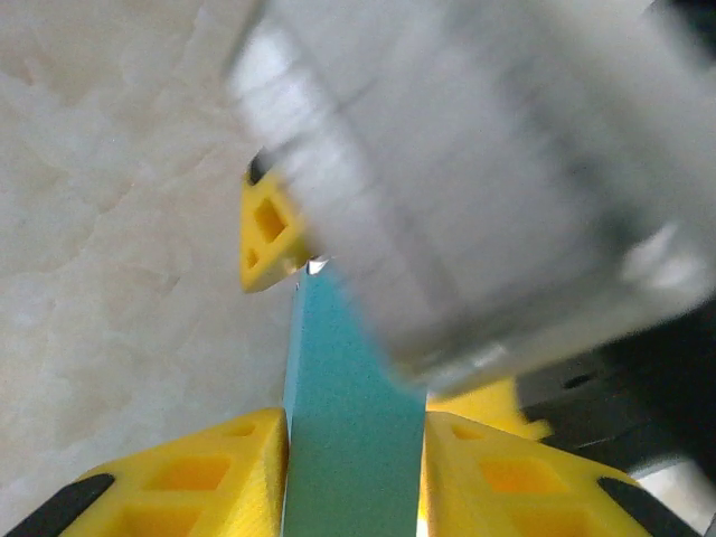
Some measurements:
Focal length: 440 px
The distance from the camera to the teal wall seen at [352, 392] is 3.5 inches.
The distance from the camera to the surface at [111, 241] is 7.8 inches.
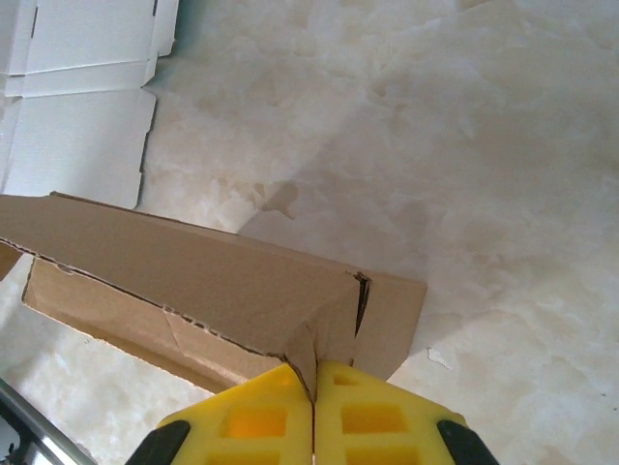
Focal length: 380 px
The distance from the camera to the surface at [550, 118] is 9.0 inches.
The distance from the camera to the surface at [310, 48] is 11.8 inches.
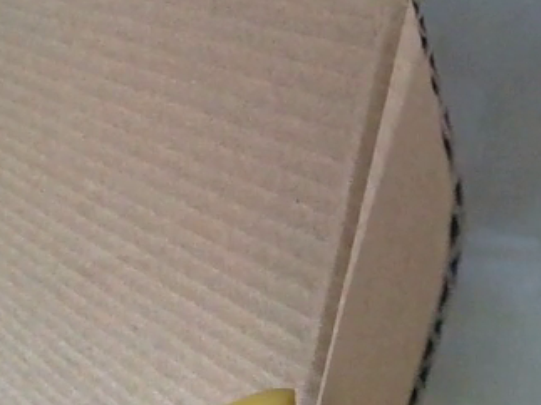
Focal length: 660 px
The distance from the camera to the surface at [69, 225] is 6.0 inches.
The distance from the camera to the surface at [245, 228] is 5.0 inches.
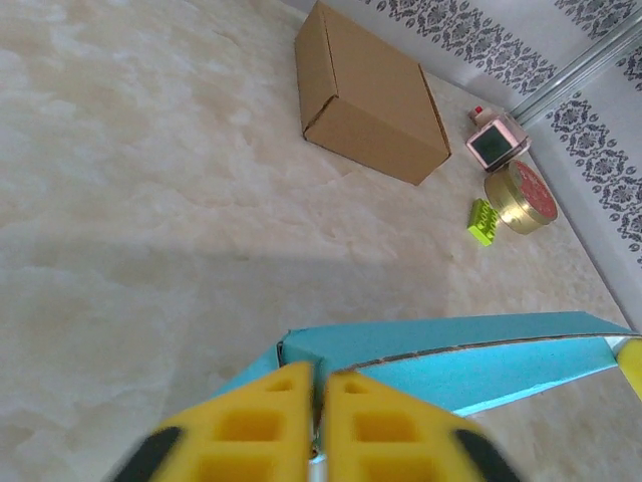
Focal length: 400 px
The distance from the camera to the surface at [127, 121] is 10.5 inches.
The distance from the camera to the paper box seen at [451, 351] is 4.7 inches.
